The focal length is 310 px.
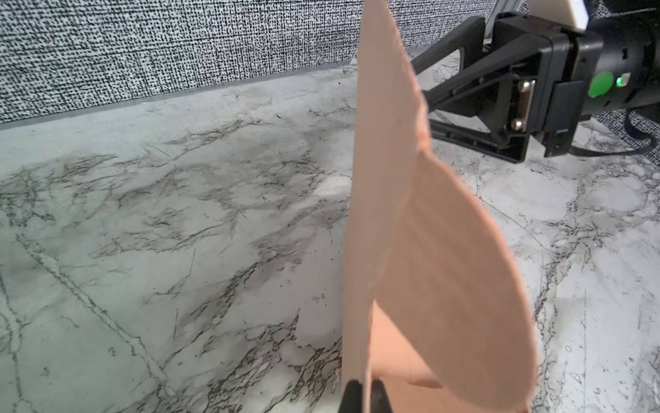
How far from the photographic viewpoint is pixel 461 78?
6.90 inches

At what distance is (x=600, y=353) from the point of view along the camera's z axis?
0.250 metres

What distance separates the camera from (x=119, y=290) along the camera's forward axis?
24.2 centimetres

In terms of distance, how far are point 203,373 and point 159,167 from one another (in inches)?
7.38

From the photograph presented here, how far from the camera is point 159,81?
39.5cm

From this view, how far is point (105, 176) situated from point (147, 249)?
8.7 centimetres

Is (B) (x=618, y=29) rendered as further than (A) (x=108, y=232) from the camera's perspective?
No

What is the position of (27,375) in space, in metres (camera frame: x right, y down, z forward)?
(-0.186, 0.098, 0.206)

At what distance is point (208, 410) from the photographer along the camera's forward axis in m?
0.202

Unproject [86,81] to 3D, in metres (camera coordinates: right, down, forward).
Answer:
(-0.254, -0.122, 0.361)

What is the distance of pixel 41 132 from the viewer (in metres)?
0.319

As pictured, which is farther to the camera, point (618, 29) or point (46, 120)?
point (46, 120)

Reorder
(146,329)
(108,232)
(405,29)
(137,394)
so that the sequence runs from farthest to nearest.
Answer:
1. (405,29)
2. (108,232)
3. (146,329)
4. (137,394)

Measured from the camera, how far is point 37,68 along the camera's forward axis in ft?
1.103

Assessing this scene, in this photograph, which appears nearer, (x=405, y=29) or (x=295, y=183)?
(x=295, y=183)

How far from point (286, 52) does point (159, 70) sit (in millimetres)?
161

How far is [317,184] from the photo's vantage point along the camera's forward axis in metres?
0.325

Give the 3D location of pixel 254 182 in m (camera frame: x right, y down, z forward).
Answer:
(-0.073, -0.021, 0.317)

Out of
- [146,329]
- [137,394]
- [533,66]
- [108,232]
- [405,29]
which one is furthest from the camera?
[405,29]

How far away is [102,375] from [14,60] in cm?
29.4

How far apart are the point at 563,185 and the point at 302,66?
1.314 feet

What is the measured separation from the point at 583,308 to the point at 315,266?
0.269 metres

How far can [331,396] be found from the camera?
21.2 cm
